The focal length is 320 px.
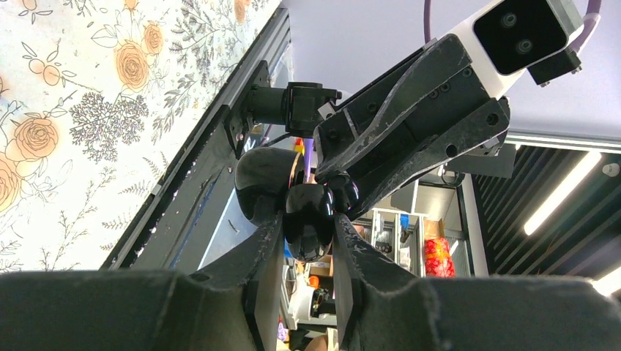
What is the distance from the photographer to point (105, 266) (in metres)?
0.271

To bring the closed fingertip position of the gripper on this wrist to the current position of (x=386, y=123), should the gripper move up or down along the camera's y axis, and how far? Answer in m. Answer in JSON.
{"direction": "up", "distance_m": 0.048}

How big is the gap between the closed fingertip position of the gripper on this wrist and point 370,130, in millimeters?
55

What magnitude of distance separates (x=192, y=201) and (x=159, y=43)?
0.615 feet

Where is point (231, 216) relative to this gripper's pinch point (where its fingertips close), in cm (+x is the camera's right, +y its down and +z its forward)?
(-13.2, 4.5, 37.7)

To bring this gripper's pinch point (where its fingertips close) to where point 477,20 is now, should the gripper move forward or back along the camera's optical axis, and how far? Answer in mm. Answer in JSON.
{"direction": "forward", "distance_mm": 45}

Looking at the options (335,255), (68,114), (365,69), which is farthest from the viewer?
(365,69)

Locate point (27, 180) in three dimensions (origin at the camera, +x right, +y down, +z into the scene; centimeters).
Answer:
(-18.2, 0.1, 19.9)

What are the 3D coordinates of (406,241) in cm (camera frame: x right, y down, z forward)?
(132.0, 87.7, 438.0)

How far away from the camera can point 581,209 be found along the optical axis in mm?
2742

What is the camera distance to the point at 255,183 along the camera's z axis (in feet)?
0.441

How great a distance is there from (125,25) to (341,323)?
29.3 centimetres

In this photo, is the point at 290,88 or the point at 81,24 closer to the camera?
the point at 81,24

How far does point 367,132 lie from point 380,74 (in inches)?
27.78

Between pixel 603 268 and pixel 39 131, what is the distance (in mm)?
3418

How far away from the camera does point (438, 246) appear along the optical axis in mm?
4095

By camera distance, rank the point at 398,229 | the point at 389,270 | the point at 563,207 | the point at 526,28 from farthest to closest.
1. the point at 398,229
2. the point at 563,207
3. the point at 526,28
4. the point at 389,270

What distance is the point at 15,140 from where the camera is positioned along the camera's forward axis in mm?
189

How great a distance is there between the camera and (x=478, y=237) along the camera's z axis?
170.48 inches

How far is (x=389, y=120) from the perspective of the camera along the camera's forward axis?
167 mm

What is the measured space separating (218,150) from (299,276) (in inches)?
29.25

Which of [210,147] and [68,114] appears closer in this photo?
[68,114]

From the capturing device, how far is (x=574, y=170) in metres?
2.799

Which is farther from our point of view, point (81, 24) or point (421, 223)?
point (421, 223)

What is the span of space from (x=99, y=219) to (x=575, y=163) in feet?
12.079

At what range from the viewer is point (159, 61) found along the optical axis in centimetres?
31.1

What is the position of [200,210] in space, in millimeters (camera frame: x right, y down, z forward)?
(-150, 42, 421)
